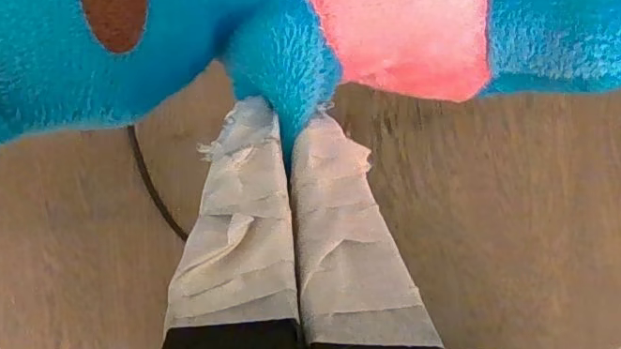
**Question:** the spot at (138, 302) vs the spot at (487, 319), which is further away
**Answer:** The spot at (487, 319).

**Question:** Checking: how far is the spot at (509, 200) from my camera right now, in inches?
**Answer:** About 40.9 inches.

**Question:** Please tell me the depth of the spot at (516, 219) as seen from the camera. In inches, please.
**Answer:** About 41.1 inches.

